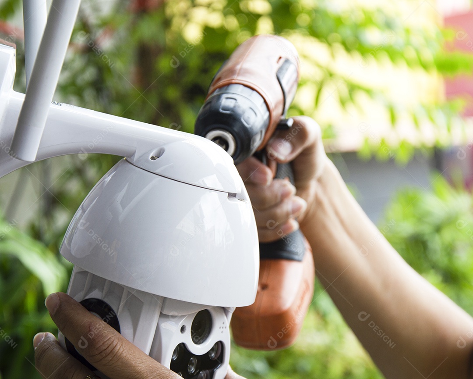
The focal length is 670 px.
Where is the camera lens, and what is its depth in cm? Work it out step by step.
Position in the image: (201, 327)
Edges: (196, 344), (206, 309)
Span in the image = √((206 - 196)² + (344 - 309)²) = 36 px
Actual span ≈ 2.0 cm
Depth = focal length × actual span / span in the image = 670 × 2.0 / 36 = 37.2 cm
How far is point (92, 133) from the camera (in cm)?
35.0
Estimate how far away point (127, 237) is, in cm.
34.1
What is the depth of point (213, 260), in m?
0.349
